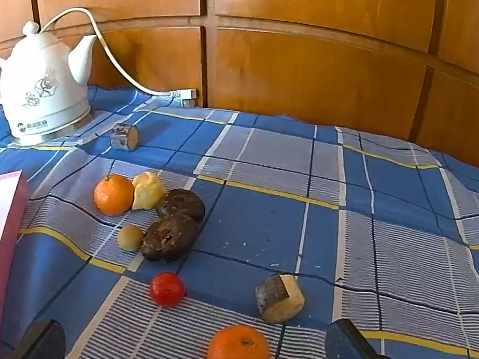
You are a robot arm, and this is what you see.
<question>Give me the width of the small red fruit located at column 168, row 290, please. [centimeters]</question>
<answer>2.5 centimetres wide.</answer>
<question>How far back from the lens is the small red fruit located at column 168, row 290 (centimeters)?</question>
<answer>Approximately 22.7 centimetres.</answer>
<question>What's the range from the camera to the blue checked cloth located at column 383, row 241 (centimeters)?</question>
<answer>Its depth is about 28.4 centimetres.</answer>
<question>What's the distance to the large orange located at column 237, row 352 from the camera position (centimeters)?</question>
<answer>17.4 centimetres or so.</answer>
